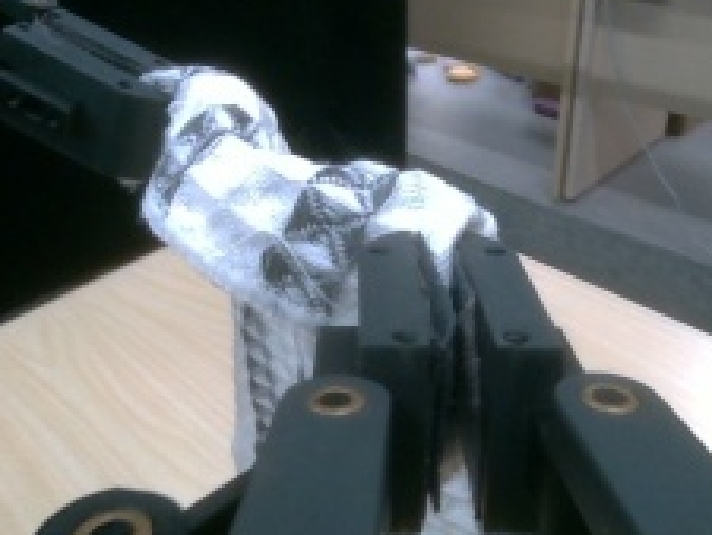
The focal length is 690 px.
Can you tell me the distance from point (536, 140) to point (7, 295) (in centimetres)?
158.8

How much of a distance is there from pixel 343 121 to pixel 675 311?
3.035 ft

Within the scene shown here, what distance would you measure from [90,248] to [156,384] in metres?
0.884

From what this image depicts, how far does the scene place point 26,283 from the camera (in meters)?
1.242

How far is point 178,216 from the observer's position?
5.77 inches

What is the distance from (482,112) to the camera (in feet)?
7.831

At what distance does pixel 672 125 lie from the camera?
7.115 ft

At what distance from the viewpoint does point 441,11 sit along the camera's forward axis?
188.4 centimetres

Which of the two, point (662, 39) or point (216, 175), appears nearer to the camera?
point (216, 175)

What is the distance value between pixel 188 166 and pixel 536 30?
1737 millimetres

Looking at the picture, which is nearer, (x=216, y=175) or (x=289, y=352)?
(x=289, y=352)

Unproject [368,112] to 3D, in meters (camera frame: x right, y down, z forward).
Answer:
(0.030, -0.364, 1.599)

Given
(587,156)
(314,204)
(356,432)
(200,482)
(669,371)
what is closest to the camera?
(356,432)

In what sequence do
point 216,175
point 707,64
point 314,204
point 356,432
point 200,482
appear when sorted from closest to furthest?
1. point 356,432
2. point 314,204
3. point 216,175
4. point 200,482
5. point 707,64

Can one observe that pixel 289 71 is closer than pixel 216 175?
No

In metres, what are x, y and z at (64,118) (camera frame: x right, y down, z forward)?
(-0.067, -0.034, 0.157)

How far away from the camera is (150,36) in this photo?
1.252 meters

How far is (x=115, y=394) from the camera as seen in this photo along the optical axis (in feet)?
1.661

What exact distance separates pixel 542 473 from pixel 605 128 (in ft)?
6.321

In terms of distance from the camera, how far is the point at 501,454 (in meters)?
0.075

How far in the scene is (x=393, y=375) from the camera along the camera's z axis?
75 millimetres

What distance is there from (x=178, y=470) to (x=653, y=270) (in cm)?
149.4

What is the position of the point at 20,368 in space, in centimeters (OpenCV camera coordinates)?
(-25.9, 7.8, 53.7)
